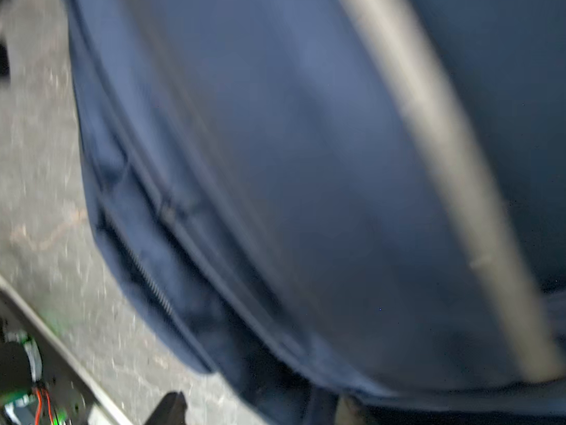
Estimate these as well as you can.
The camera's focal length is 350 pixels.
The surface at <29, 120> is at a depth of 37.9cm.
The surface at <146, 338> is at a depth of 30.4cm.
The surface at <201, 388> is at a depth of 27.9cm.
The surface at <223, 0> is at a depth of 7.8cm.
The surface at <6, 136> is at a depth of 39.8cm.
The surface at <152, 355> is at a depth of 30.1cm.
From the lens, the surface at <27, 363> is about 34.2cm away.
The straight-line distance between the surface at <152, 355> and the surface at <6, 136> is 31.2cm.
